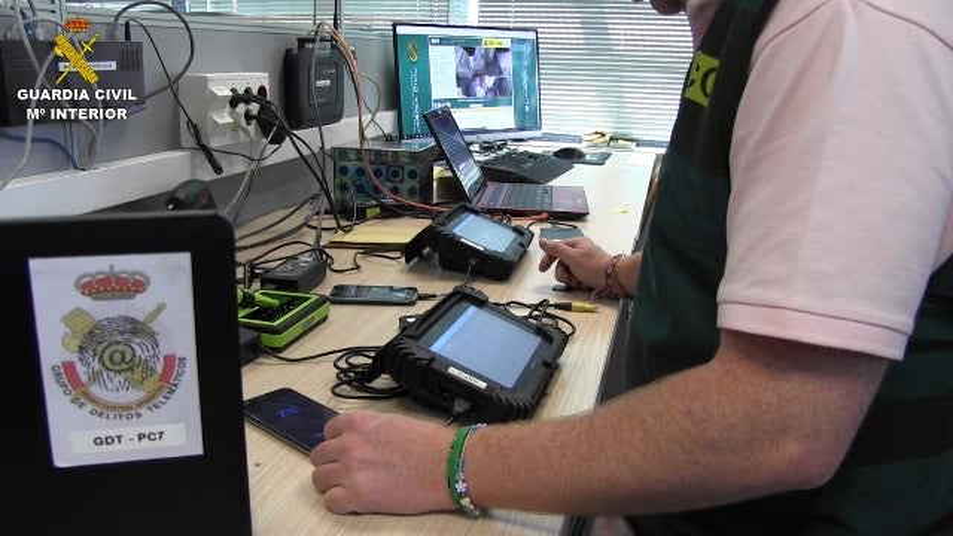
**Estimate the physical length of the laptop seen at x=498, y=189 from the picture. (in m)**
0.42 m

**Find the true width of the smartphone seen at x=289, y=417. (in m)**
0.07 m

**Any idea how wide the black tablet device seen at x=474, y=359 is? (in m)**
0.24 m

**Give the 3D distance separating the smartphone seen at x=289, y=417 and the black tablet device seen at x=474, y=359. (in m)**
0.26 m

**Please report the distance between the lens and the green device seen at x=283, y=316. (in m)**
1.64 m

